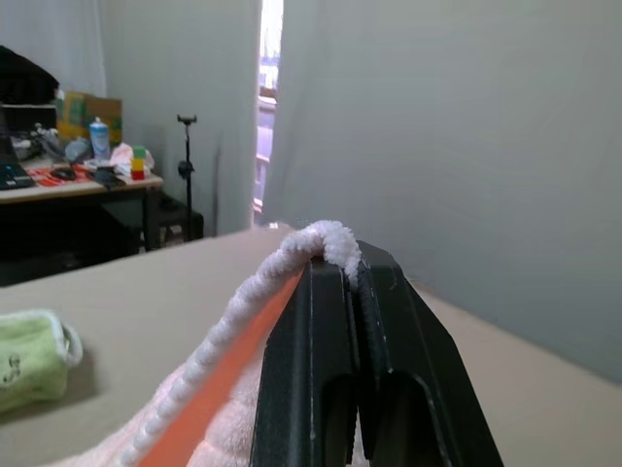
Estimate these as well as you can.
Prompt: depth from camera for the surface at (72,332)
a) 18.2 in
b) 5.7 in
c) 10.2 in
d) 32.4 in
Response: a)

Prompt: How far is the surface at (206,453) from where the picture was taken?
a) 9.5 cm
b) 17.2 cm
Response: a)

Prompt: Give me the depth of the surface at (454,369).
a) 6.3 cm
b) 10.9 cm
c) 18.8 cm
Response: a)

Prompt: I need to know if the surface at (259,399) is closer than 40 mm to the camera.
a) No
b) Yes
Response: a)

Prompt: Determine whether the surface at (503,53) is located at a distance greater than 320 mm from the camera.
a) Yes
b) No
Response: a)

